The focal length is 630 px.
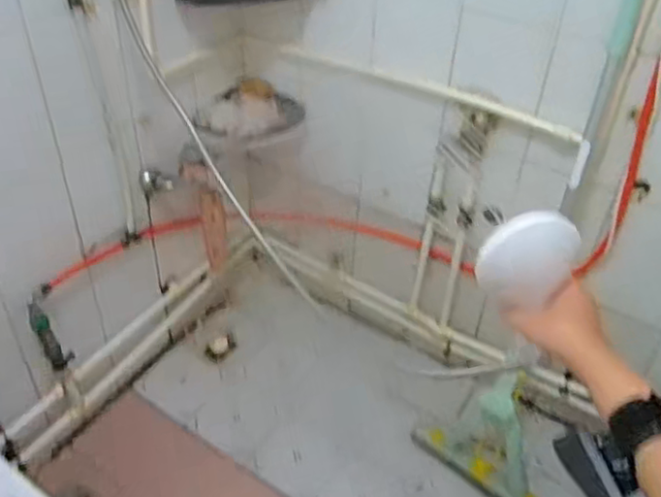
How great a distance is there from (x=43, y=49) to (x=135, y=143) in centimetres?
32.2

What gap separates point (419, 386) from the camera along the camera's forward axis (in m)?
1.75

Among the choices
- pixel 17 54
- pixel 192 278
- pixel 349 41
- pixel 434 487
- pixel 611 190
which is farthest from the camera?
pixel 192 278

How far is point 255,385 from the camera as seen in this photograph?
1.80 meters

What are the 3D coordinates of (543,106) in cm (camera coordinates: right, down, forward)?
(42.5, -28.5, 123.5)

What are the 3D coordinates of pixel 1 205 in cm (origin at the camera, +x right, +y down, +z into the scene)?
(-63.3, -8.6, 122.2)

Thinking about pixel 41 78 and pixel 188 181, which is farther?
pixel 188 181

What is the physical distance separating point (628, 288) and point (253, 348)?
1003 millimetres

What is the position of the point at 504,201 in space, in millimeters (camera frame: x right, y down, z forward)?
(388, -107, 1405)

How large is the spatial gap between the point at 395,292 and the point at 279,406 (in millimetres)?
435

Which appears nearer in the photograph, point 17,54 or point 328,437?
point 17,54

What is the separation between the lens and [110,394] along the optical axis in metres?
1.65

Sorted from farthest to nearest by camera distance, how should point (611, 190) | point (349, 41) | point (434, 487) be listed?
point (434, 487) > point (349, 41) > point (611, 190)

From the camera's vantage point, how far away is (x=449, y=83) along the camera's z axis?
1331mm

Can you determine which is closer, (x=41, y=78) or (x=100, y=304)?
(x=41, y=78)

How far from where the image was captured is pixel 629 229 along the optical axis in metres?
1.36

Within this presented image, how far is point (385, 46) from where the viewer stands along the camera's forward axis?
1.38 metres

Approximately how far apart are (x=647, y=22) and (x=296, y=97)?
85.6cm

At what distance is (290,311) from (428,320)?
433 millimetres

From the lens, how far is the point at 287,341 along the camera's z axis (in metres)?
1.86

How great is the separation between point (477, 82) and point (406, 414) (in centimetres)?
86.8

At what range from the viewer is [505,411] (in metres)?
1.42

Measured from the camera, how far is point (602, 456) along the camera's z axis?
1.663 ft
